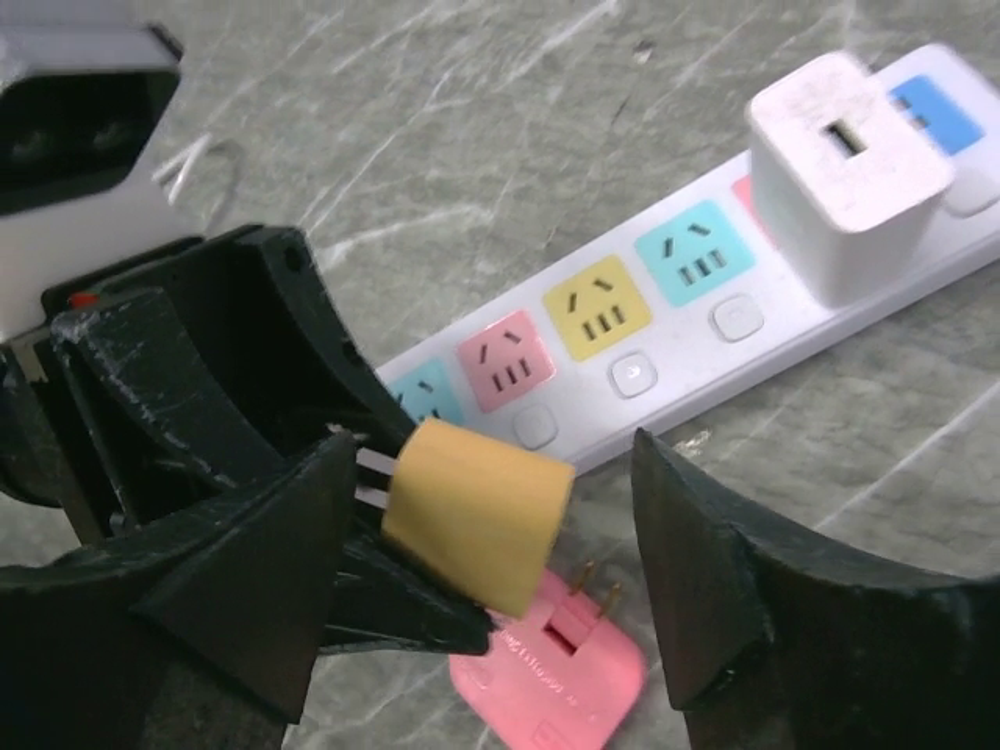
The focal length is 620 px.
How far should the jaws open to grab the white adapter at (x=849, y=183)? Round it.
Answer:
roughly 0.06m
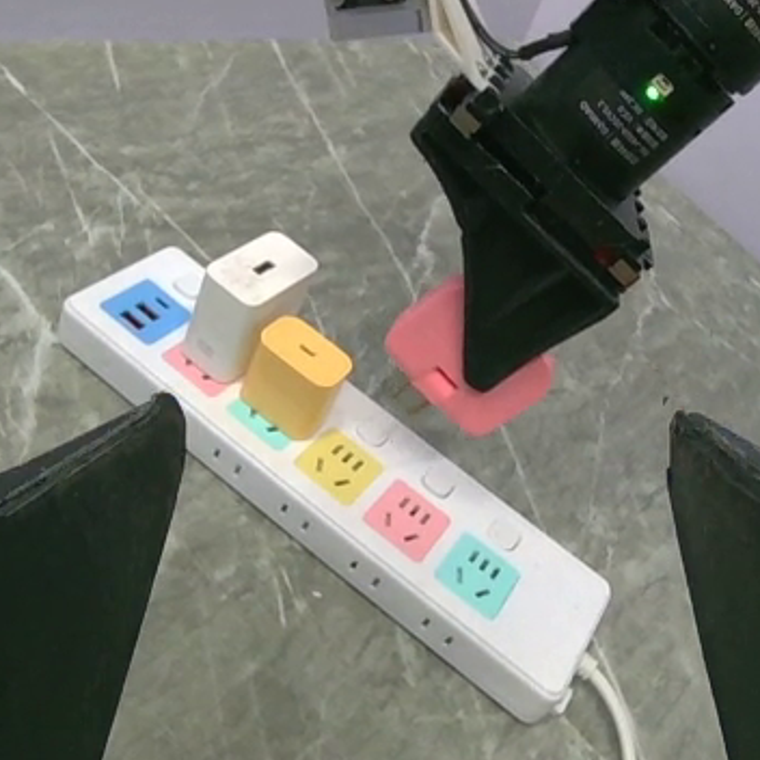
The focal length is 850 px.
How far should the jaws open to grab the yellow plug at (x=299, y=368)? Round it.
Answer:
roughly 0.04m
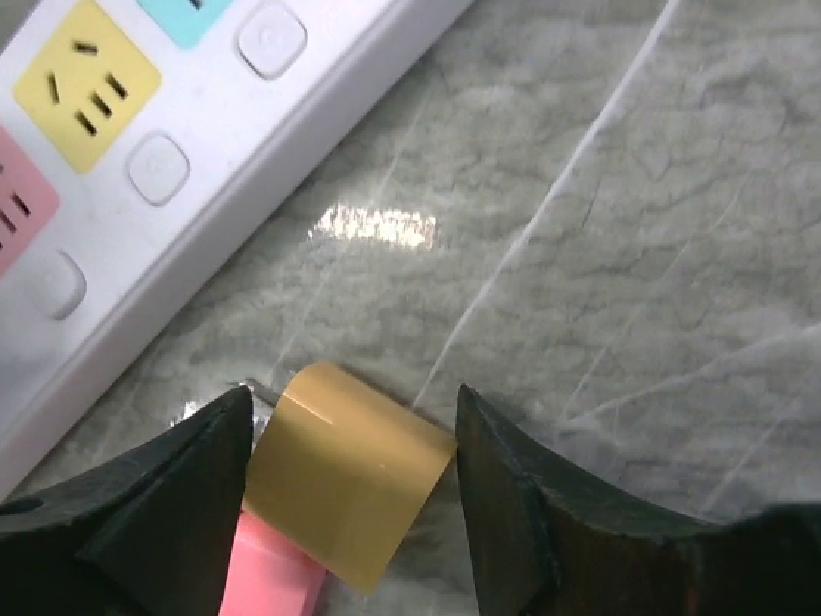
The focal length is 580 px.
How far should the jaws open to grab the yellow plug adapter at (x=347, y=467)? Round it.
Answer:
roughly 0.04m
